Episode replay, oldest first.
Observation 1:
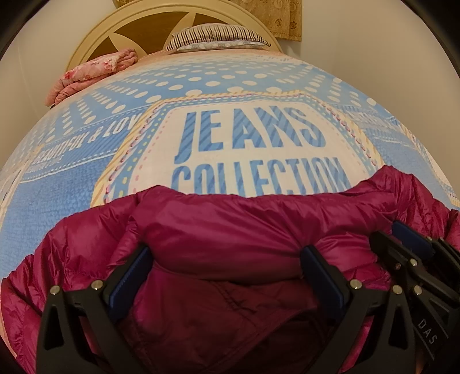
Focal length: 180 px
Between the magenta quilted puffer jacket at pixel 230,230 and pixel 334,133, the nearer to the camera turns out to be the magenta quilted puffer jacket at pixel 230,230.
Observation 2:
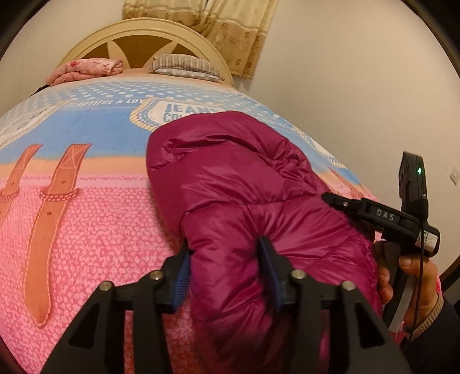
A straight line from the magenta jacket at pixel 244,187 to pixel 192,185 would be 0.041 m long.
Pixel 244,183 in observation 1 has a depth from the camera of 0.137 m.
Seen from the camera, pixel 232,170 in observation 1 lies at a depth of 0.144 m.
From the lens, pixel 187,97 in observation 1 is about 0.246 m away.
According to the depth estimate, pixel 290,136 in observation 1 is 0.173 m from the camera.
